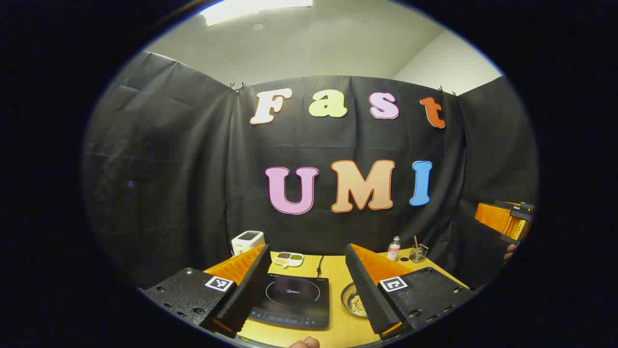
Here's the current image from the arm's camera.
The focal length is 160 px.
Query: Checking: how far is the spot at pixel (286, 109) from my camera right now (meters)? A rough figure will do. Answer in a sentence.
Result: The camera is separated from the spot at pixel (286, 109) by 0.89 meters.
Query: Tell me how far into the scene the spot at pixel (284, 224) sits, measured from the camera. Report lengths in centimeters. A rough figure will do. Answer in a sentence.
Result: The distance from the camera to the spot at pixel (284, 224) is 85 centimeters.
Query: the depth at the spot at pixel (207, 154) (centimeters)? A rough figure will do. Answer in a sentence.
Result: The z-distance from the camera to the spot at pixel (207, 154) is 80 centimeters.
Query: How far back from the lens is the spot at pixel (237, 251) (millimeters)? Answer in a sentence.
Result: The distance between the lens and the spot at pixel (237, 251) is 626 millimeters.
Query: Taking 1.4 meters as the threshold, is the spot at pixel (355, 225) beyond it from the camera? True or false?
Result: false
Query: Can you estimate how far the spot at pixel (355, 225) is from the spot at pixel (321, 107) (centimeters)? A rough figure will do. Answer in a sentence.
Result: Going straight from the spot at pixel (321, 107) to the spot at pixel (355, 225) covers 82 centimeters.
